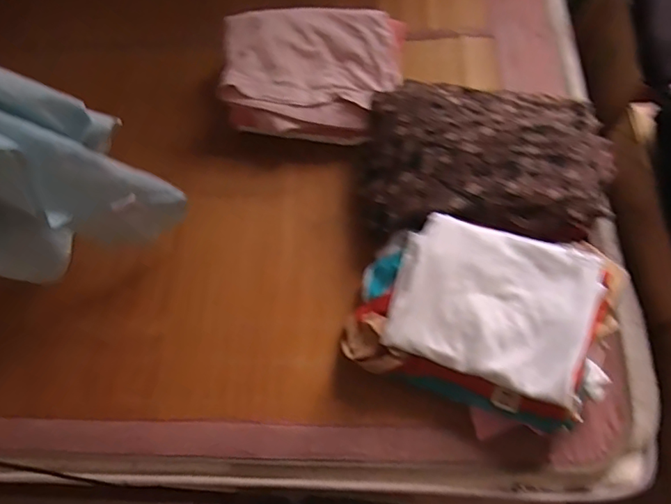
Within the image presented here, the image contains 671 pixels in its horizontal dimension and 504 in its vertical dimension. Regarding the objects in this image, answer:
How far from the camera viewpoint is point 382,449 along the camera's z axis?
655 millimetres

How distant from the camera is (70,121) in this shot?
22.74 inches

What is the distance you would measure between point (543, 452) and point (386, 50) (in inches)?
24.75

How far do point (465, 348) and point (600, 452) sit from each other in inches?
8.31

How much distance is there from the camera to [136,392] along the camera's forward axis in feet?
2.267

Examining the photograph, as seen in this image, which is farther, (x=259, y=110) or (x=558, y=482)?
(x=259, y=110)

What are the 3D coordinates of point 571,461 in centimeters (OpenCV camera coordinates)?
(28.8, 25.6, 63.4)

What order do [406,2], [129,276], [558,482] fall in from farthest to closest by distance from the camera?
1. [406,2]
2. [129,276]
3. [558,482]

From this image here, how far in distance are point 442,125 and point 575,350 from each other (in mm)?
339

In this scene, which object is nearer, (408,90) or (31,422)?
(31,422)

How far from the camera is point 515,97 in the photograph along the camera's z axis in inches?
29.73

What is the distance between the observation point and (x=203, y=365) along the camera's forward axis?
707mm

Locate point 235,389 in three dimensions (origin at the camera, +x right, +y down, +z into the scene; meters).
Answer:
(-0.136, 0.186, 0.698)

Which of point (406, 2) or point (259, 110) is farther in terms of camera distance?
point (406, 2)

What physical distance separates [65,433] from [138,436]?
0.093 metres

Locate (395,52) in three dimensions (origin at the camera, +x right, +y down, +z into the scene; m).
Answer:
(0.096, -0.322, 0.831)

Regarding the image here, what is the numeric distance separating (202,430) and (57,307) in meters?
0.280

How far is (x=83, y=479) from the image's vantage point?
66.4 cm

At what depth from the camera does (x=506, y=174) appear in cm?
68.5

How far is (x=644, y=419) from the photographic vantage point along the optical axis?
2.120 feet

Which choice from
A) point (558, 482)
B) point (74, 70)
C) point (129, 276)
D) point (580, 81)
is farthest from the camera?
point (74, 70)

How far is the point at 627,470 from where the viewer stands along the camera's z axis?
0.643 metres

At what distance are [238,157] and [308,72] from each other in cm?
18.6
